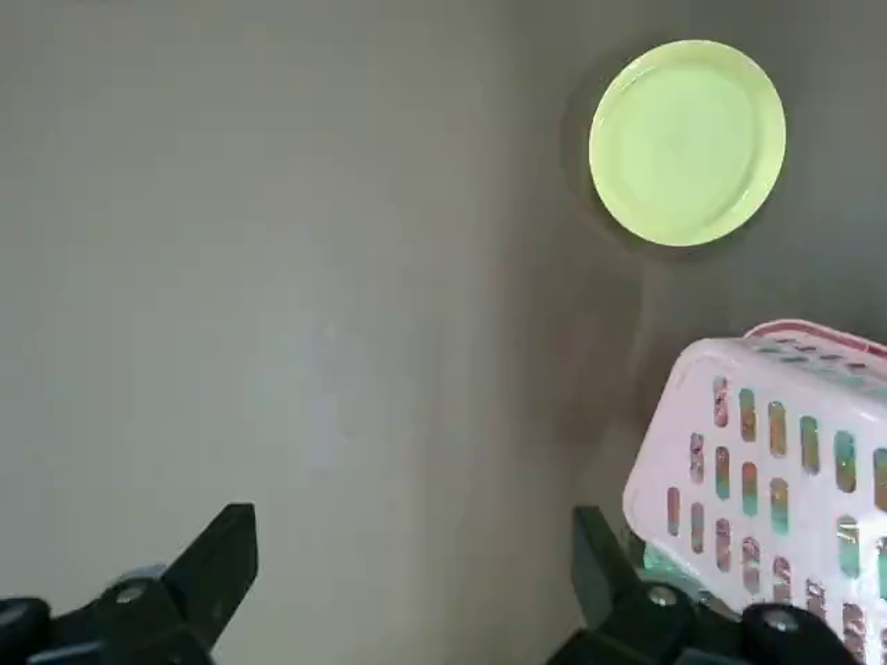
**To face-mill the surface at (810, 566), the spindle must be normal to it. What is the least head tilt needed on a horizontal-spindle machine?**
20°.

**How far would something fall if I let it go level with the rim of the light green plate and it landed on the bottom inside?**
12mm.

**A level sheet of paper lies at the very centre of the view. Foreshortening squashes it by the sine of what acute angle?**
81°.

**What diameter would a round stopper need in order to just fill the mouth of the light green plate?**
173mm.

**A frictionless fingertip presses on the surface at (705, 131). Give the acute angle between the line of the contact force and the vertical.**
2°.

